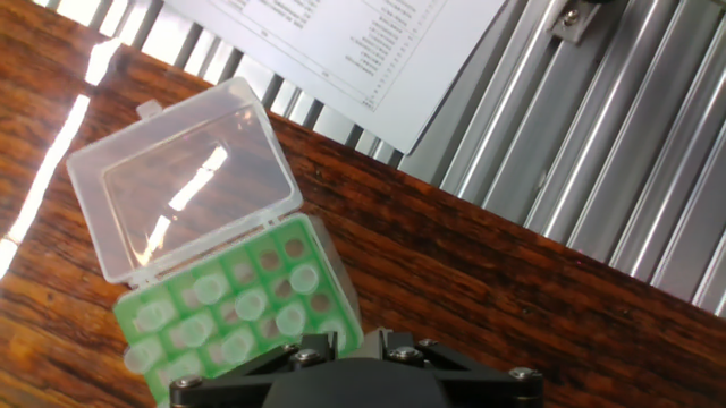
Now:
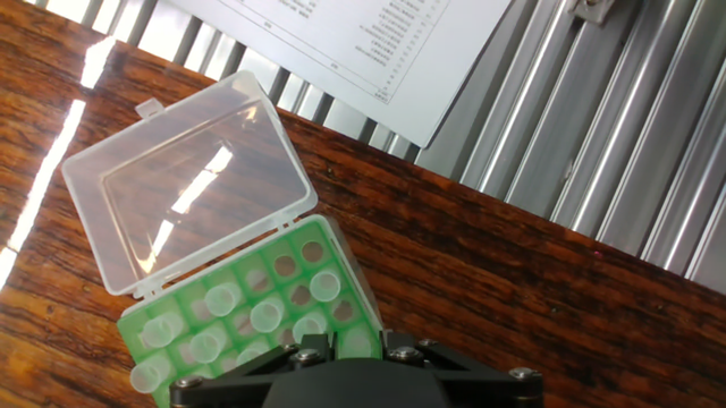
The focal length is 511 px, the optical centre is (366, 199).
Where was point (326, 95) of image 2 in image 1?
[316, 101]
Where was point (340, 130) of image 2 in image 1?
[328, 135]
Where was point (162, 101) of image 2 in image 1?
[162, 103]
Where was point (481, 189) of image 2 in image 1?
[459, 195]
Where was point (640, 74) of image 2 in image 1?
[612, 92]
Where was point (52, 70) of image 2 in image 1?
[61, 68]
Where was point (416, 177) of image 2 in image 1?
[399, 181]
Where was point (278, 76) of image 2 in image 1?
[272, 82]
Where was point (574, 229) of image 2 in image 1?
[546, 235]
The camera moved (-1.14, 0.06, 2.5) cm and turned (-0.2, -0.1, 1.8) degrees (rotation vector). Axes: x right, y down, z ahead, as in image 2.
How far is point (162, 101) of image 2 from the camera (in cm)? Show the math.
Match in image 1: (162, 103)
Lens distortion: small
With the camera's turn undone = (162, 103) rotated by (0.2, 0.1, -1.8) degrees = (160, 108)
Shift in y = 108 - 101 = 7 px, too small to triangulate
Depth ≈ 41.2 cm
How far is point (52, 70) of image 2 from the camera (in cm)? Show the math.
Match in image 1: (61, 68)
Lens distortion: small
With the camera's turn undone = (61, 68) rotated by (0.2, 0.1, -1.8) degrees = (58, 76)
Shift in x = 58 - 52 = 6 px, too small to triangulate
Depth ≈ 41.1 cm
